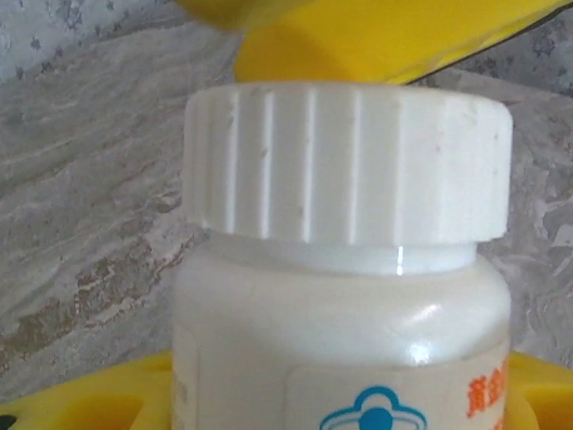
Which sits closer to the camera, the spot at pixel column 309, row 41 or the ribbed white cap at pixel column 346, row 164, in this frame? the ribbed white cap at pixel column 346, row 164
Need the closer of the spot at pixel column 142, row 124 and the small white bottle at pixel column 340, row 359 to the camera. the small white bottle at pixel column 340, row 359
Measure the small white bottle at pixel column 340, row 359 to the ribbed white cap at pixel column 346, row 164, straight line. about 18 mm
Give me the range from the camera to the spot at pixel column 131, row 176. about 389 mm
